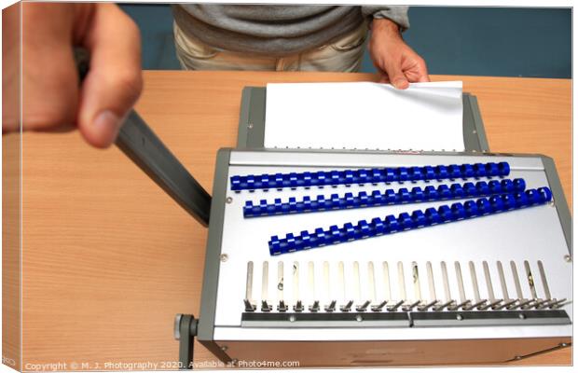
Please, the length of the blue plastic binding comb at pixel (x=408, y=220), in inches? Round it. 12
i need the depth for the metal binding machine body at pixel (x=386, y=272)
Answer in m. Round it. 0.65
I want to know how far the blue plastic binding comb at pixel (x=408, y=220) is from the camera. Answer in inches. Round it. 27
